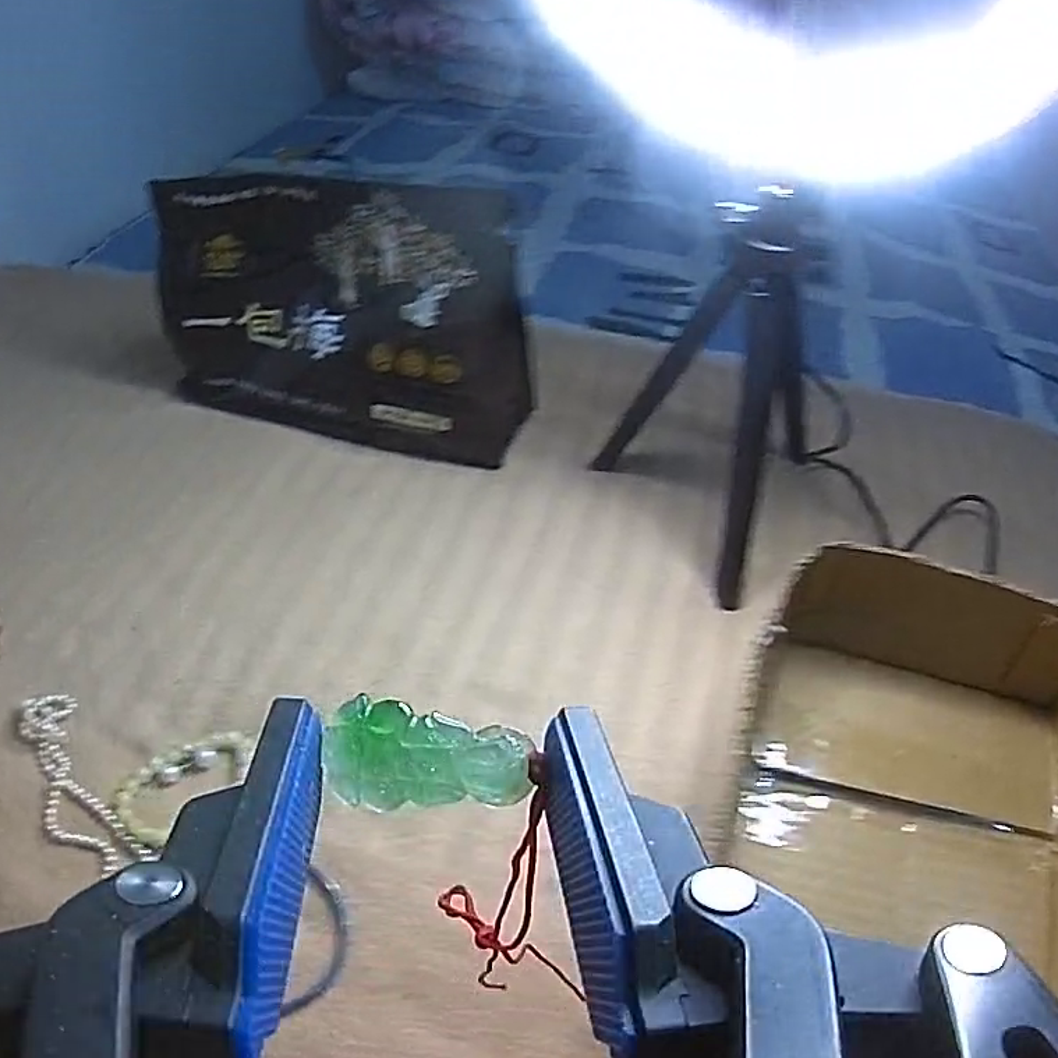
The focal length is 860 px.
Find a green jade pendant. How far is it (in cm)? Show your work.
Pixel: (386, 756)
Edges: (421, 806), (435, 712)
Apparent size = sqrt((435 - 421)**2 + (806 - 712)**2) = 95 px
True size ~ 1.4 cm
Distance from the camera = focal length * true size / apparent size = 860 * 1.4 / 95 = 12.7 cm
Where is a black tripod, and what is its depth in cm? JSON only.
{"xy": [765, 272], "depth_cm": 36.5}
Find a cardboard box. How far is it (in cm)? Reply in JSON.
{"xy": [937, 731], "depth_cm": 33.5}
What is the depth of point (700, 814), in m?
0.33
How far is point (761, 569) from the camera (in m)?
0.43
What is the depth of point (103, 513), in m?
0.49
